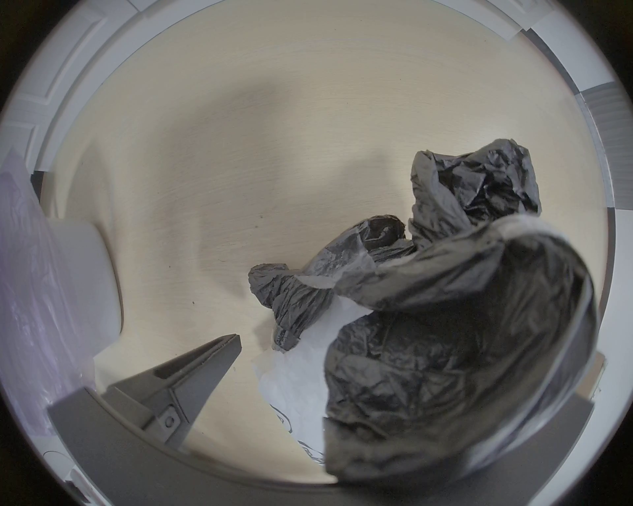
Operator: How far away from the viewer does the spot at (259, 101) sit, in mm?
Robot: around 111 millimetres
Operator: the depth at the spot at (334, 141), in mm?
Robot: around 115 millimetres
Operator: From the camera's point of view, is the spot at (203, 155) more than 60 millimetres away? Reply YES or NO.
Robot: YES
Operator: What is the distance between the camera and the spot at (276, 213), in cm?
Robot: around 12.2 centimetres
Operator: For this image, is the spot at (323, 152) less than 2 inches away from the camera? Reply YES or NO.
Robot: NO
